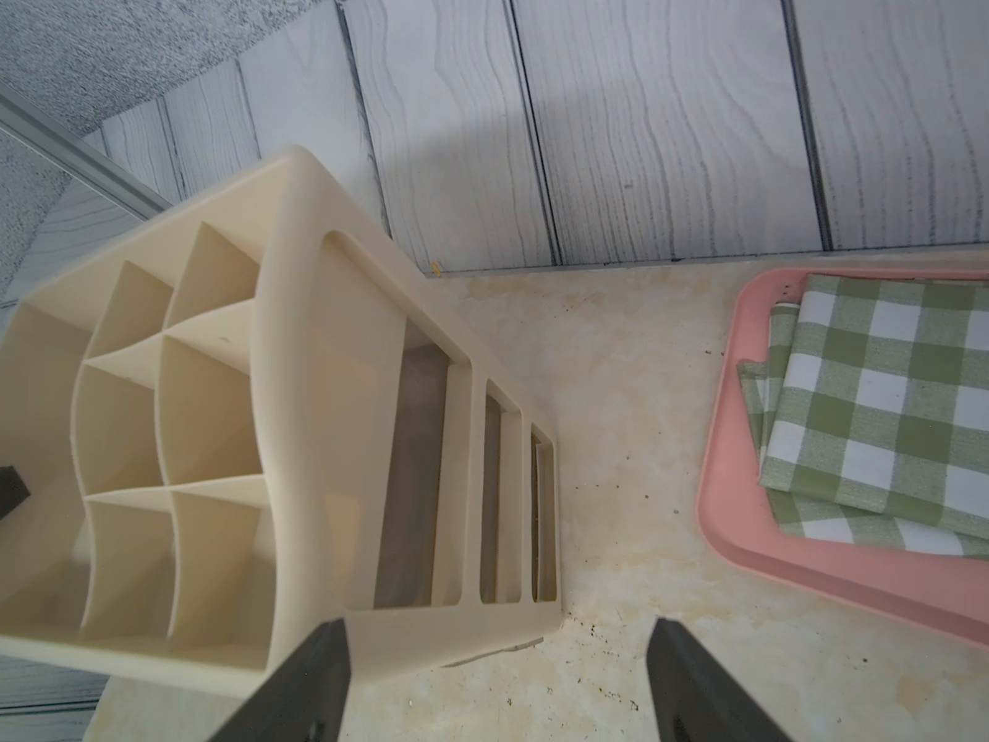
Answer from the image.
Q1. Is less or more of the pink tray at pixel column 750, row 545 found on the photo's left half than on its right half?
A1. Less.

Q2. Were the photo reflected across its horizontal midline, where would the folded green checked cloth at pixel column 943, row 417 end up, right or left?
A2. Right.

